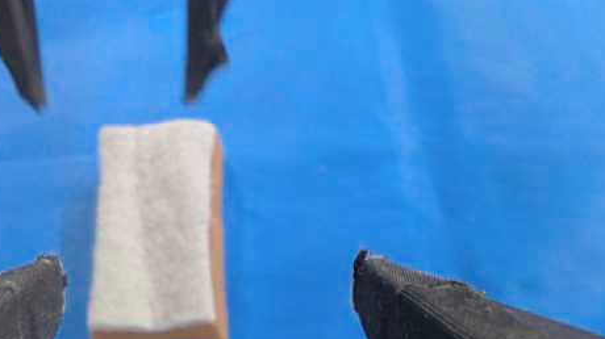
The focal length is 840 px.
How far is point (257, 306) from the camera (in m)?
0.373
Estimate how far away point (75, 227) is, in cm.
40.8
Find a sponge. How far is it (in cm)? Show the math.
Pixel: (157, 302)
Edge pixels: (96, 239), (222, 235)
Apparent span = sqrt((222 - 96)^2 + (239 - 235)^2) = 126 px
True span: about 5.6 cm
Distance from the camera = focal length * true span / apparent span = 840 * 5.6 / 126 = 37.3 cm
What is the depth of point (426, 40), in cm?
44.2
